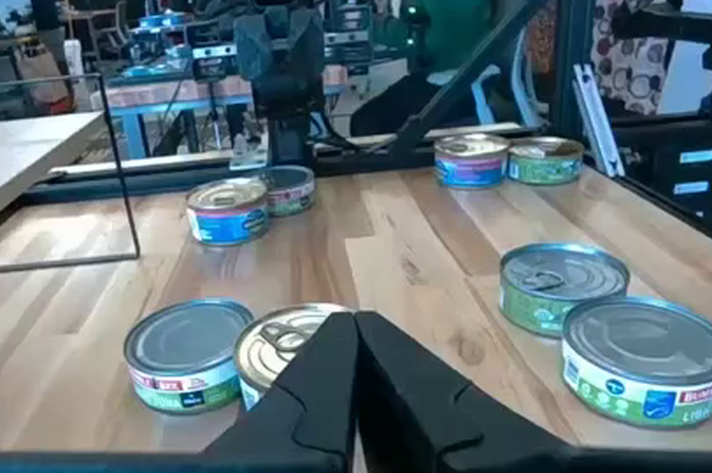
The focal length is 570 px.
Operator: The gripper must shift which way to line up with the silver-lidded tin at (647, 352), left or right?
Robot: right
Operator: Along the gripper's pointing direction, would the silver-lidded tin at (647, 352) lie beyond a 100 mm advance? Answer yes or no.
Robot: yes
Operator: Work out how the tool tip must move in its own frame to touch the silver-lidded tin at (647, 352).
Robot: 177 mm right, 108 mm down and 175 mm forward
